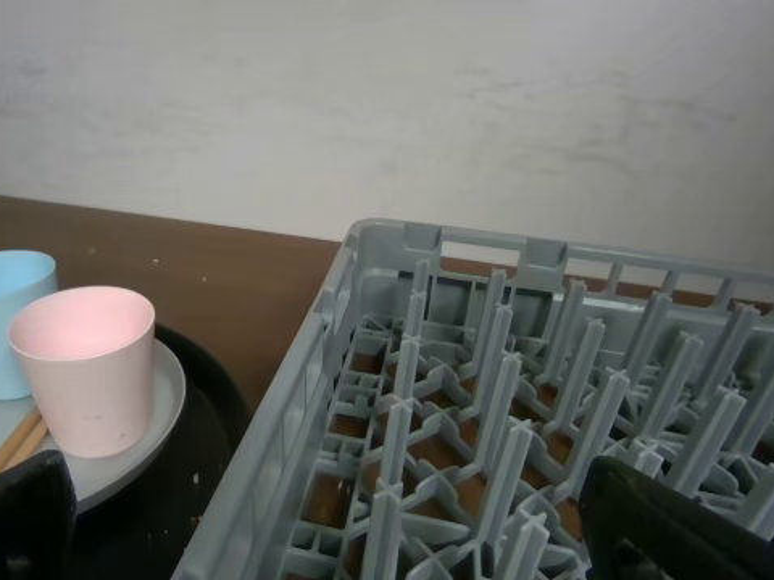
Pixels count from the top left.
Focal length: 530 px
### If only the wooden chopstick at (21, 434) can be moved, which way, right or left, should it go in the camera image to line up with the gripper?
Right

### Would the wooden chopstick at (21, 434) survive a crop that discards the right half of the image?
Yes

